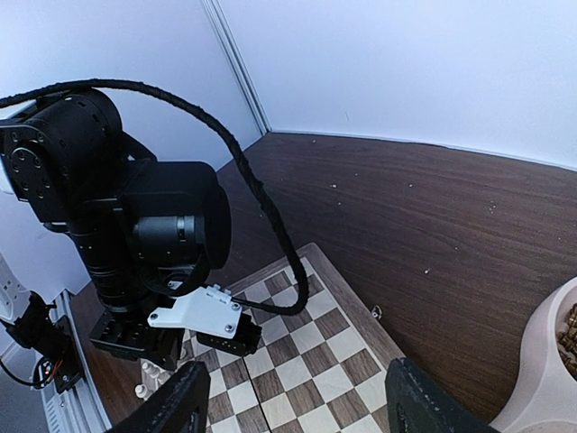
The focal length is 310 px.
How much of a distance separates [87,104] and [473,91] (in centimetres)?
55.1

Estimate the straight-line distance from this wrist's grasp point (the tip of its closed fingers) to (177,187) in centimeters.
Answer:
12.1

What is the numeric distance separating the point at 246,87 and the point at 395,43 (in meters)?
0.480

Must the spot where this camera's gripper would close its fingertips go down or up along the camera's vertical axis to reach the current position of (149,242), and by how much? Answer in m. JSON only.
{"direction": "up", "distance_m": 0.037}

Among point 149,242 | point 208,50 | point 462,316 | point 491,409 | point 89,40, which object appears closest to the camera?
point 149,242

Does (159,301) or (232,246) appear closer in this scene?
(159,301)

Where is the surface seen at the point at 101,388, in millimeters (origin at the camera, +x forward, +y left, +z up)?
(343, 287, -260)

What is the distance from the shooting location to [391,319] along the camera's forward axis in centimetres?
31.1

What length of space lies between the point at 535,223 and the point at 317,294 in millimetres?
312

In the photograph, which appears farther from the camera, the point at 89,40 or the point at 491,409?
the point at 89,40

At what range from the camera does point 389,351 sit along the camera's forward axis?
0.262 m

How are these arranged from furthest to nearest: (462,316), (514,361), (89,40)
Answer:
(89,40)
(462,316)
(514,361)

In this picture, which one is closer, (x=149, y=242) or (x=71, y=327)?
(x=149, y=242)

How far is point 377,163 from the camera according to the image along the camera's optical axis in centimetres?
55.8

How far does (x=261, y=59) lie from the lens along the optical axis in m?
0.738

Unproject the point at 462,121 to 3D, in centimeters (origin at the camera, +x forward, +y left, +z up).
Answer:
(49.5, -31.8, 17.4)

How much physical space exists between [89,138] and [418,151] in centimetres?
54.2

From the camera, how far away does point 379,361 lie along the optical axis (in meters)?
0.257

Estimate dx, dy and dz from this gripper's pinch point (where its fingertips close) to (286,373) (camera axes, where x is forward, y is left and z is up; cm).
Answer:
(18.6, 0.9, -10.4)

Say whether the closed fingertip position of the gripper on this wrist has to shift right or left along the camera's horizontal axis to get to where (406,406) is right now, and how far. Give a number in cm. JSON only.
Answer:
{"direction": "right", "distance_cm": 3.0}

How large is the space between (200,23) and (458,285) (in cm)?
83.3

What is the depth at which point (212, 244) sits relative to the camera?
0.182 metres

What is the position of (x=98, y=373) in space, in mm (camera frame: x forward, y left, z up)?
(367, 304, -249)

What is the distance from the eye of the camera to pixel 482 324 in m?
0.263

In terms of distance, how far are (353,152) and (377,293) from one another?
35.1 cm

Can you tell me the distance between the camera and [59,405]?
1.062 ft

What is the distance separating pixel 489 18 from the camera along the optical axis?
1.121ft
